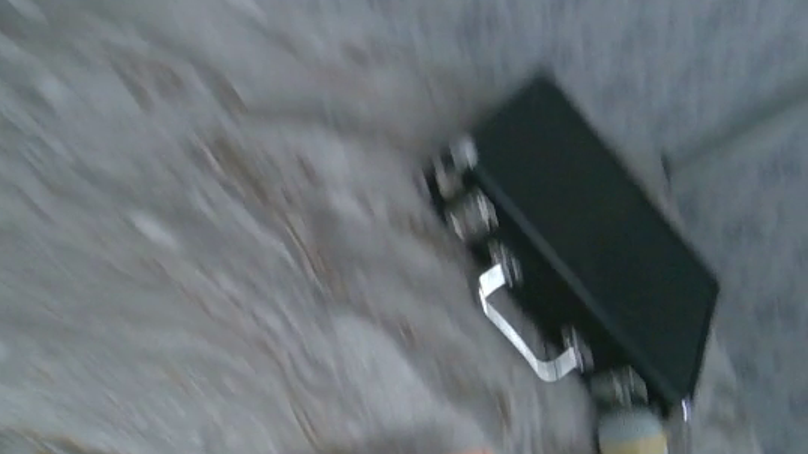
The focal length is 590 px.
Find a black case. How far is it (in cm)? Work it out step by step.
Position in the image: (609, 280)
Edge pixels: (477, 125), (693, 391)
Size in the image = √((693 - 477)² + (391 - 125)²) = 343 px
True size ≈ 29.1 cm
Distance from the camera = focal length · true size / size in the image = 590 · 29.1 / 343 = 50.1 cm
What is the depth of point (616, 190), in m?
0.561
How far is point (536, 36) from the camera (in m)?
0.627
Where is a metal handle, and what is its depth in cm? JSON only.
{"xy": [502, 274], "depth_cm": 48.6}
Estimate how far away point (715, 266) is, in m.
0.787
